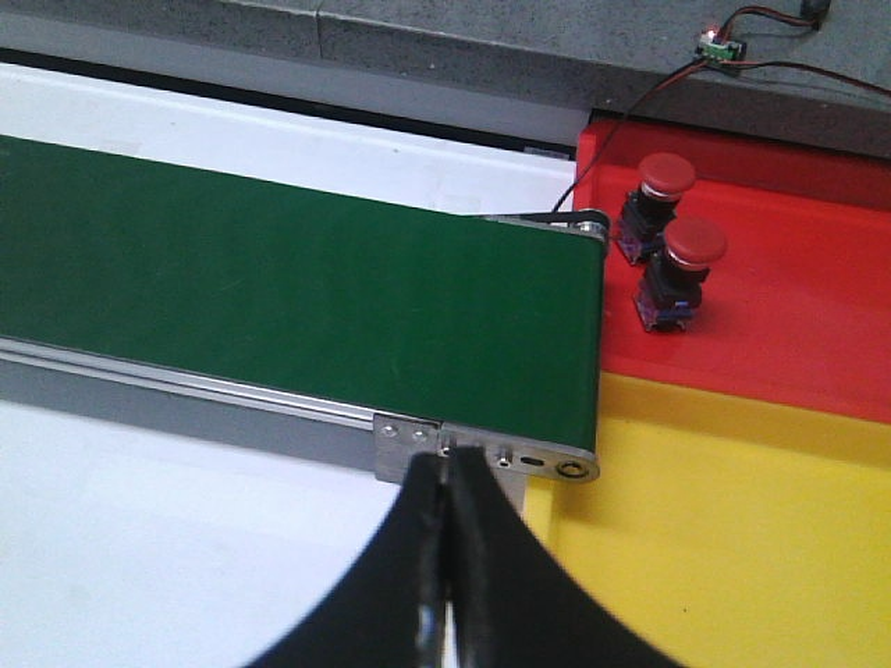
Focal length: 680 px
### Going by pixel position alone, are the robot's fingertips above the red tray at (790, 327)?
No.

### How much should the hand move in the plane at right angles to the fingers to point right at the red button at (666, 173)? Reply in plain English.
I'd say 14.4 centimetres to the right and 0.1 centimetres up.

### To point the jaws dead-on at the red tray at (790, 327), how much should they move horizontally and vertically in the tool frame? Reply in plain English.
In the gripper's own frame, pointing the fingers straight at the red tray at (790, 327) calls for a shift of 23.7 centimetres to the right and 10.3 centimetres down.

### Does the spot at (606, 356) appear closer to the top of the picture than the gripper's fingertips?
Yes.

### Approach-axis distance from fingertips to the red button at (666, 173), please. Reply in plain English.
36.5 centimetres in the pointing direction.

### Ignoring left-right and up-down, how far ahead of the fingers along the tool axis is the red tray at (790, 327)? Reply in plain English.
35.0 centimetres or so.

